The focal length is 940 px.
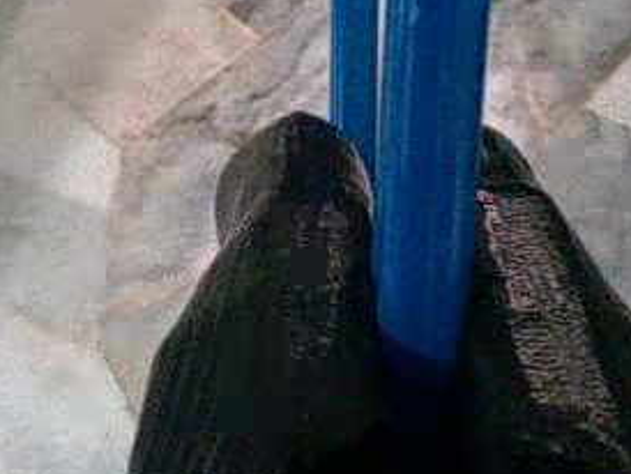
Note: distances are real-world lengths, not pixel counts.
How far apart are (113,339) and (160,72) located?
294mm

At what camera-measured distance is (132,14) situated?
3.324 feet

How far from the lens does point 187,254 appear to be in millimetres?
894

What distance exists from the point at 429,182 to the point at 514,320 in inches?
0.43

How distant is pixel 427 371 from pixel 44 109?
3.107 feet

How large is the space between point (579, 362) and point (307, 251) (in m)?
0.020

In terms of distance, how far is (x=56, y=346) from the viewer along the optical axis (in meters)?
0.856

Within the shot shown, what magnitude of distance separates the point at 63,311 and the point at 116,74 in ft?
0.868

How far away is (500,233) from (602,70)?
98.0 cm

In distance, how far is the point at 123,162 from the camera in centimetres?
93.3

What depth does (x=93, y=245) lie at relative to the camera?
897 mm

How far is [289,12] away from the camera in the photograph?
102.2 centimetres

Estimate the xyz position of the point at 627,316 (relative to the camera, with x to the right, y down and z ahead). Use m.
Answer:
(0.022, 0.005, 0.067)

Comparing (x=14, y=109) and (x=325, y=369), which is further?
(x=14, y=109)

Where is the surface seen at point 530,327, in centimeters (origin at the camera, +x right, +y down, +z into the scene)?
(1.4, 0.6, 6.3)

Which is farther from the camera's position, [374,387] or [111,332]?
[111,332]

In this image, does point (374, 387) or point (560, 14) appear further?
point (560, 14)

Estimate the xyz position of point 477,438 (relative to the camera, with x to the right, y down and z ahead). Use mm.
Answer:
(10, 12, 61)

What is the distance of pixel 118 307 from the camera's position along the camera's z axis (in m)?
0.872

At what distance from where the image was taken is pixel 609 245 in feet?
2.960

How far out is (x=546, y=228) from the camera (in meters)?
0.071
